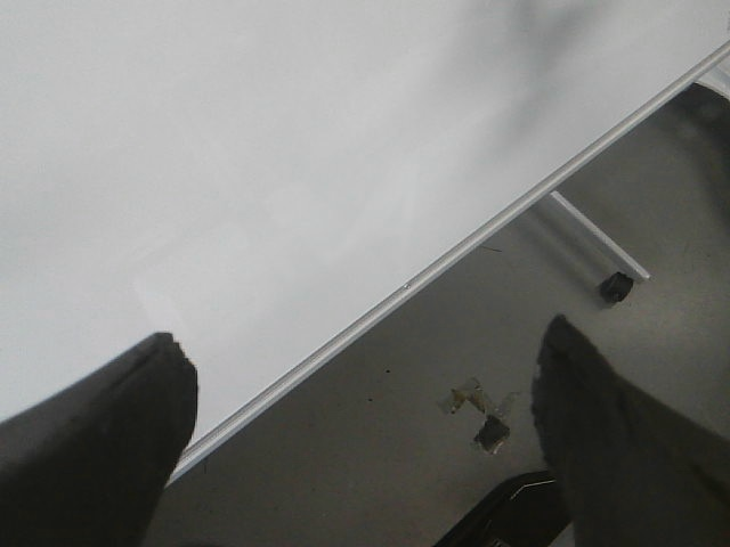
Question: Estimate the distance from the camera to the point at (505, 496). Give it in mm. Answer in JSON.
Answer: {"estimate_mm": 980}

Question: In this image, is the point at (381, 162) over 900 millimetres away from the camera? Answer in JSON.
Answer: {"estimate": false}

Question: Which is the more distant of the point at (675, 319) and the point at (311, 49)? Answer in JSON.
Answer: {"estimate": "point at (675, 319)"}

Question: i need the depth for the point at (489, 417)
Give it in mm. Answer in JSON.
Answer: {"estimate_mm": 1122}

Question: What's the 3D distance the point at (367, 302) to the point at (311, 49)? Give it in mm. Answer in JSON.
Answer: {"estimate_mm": 212}

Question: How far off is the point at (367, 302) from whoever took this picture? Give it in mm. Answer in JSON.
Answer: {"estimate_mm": 475}

